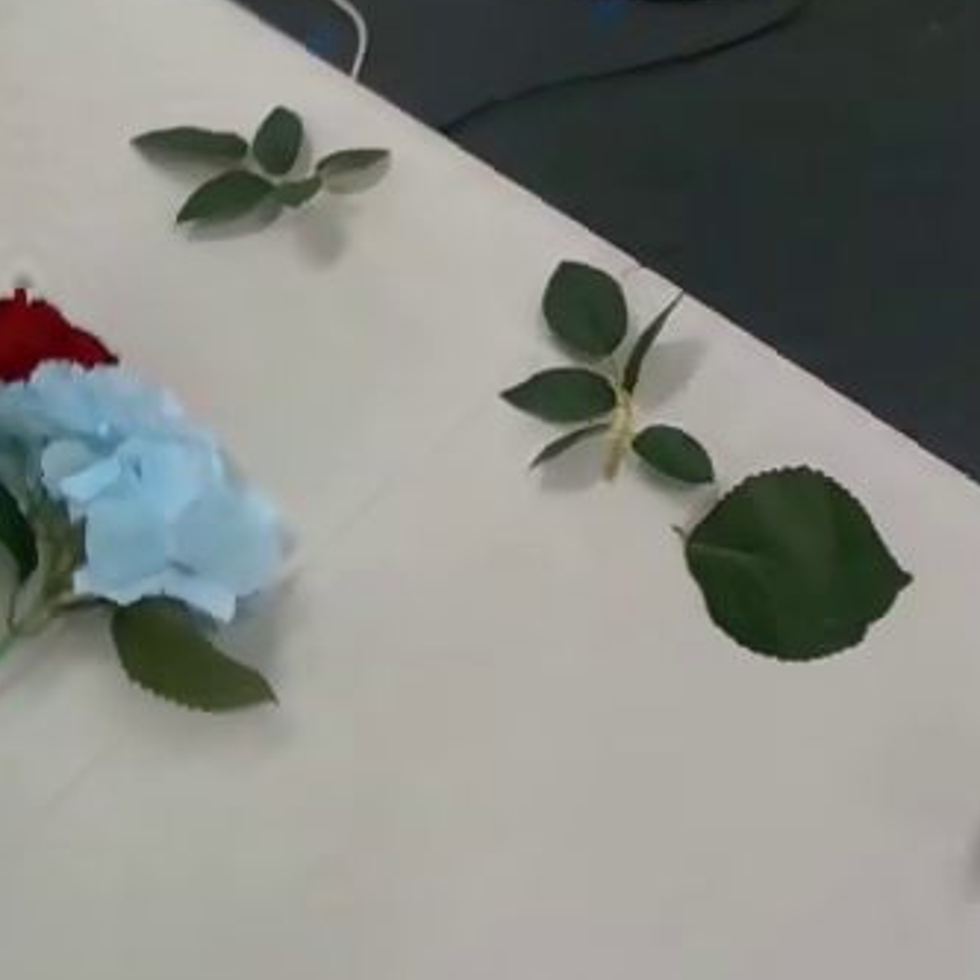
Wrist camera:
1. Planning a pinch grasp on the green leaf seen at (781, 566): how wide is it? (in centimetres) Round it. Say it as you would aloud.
Nine centimetres
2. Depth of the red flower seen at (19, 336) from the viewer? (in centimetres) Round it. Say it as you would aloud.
Fifty-three centimetres
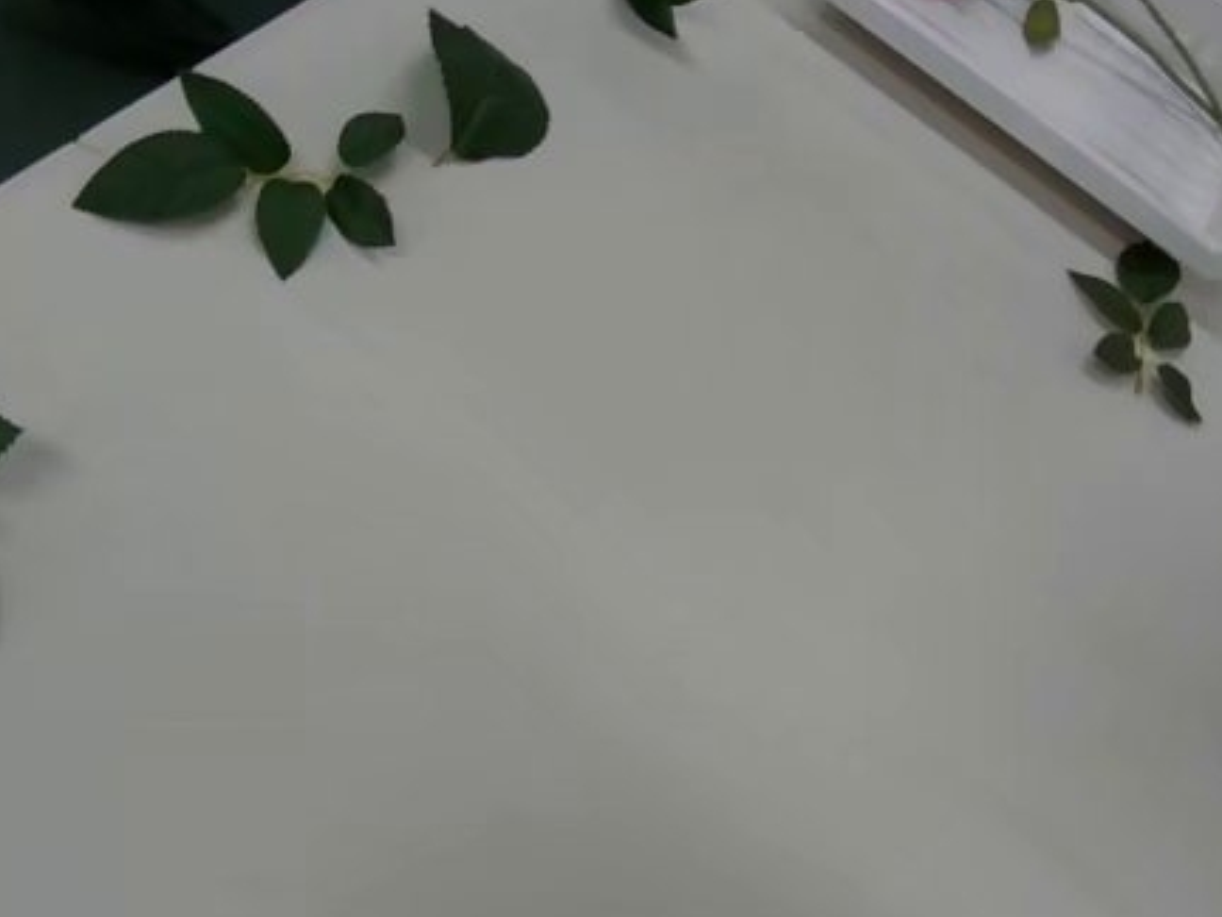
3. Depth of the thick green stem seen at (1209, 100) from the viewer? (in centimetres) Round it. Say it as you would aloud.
Eighty-seven centimetres
